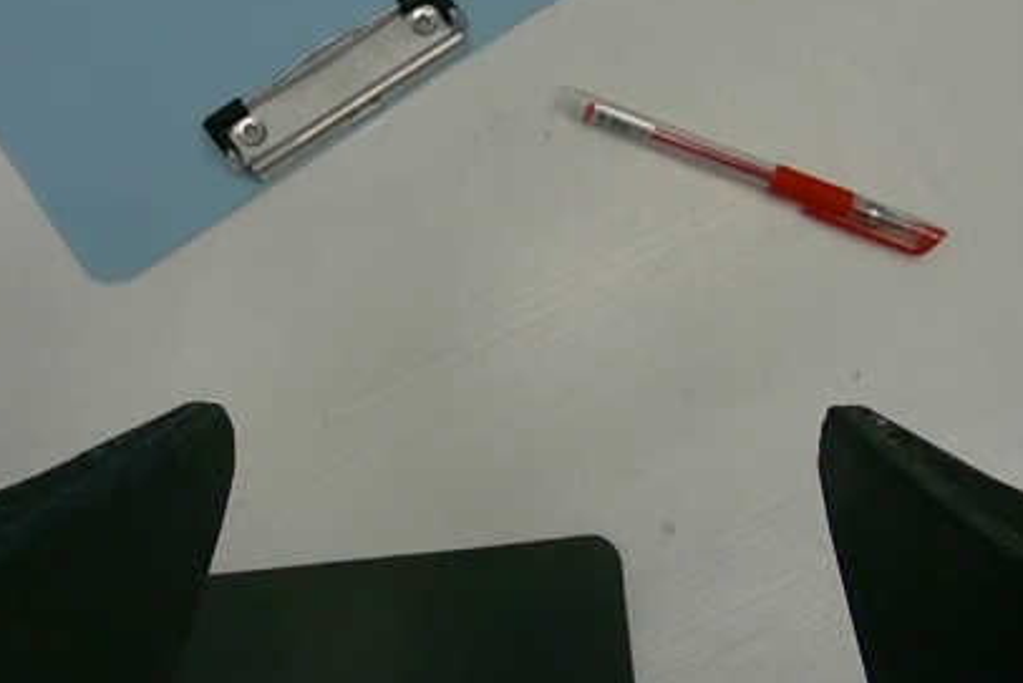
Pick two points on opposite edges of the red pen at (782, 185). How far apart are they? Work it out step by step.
Physical size ≈ 13.9 cm
Edges: (576, 105), (935, 245)
Size in pixels = √((935 − 576)² + (245 − 105)²) = 385 px
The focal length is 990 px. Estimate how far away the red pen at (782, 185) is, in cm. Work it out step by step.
Distance = focal length × physical size / size in pixels = 990 × 13.9 / 385 = 35.7 cm
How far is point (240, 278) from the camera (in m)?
0.335
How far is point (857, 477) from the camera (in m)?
0.133
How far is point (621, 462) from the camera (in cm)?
33.6
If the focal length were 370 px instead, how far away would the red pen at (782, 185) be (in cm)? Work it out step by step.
Distance = focal length × physical size / size in pixels = 370 × 13.9 / 385 = 13.4 cm
